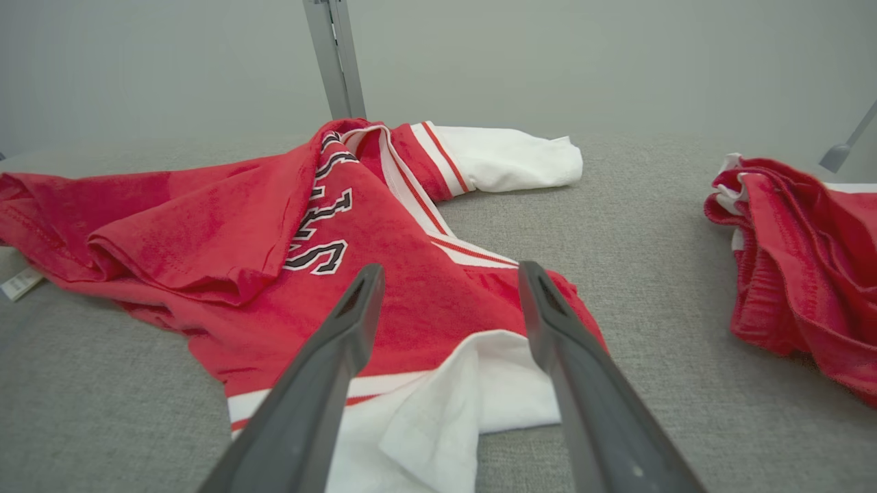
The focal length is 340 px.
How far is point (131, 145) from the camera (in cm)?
39.9
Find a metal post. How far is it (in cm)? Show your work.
Location: (336, 62)
Edge pixels: (317, 61), (355, 55)
Size in pixels = sqrt((355 - 317)^2 + (61 - 55)^2) = 38 px
Actual size ≈ 7.4 cm
Distance from the camera = focal length * actual size / size in pixels = 340 * 7.4 / 38 = 66.2 cm
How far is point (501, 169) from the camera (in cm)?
26.1
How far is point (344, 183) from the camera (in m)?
0.211
